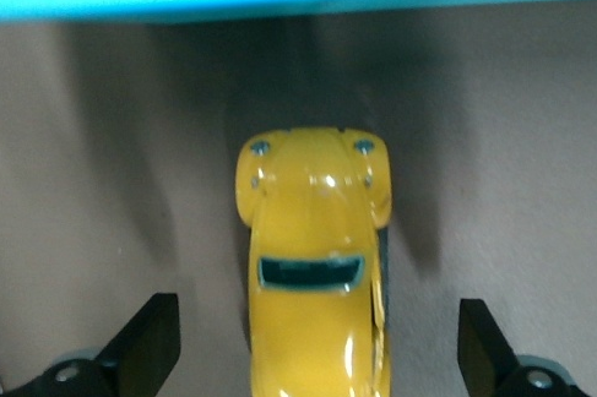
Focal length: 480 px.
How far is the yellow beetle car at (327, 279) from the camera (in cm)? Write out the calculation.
Real size ≈ 4.0 cm
Edges: (248, 279), (385, 279)
Size in the image = 385 − 248 = 137 px
Distance = focal length × real size ÷ size in the image = 480 × 4.0 ÷ 137 = 14.0 cm
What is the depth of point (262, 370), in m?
0.137
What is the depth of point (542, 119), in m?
0.157
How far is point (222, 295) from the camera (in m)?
0.170
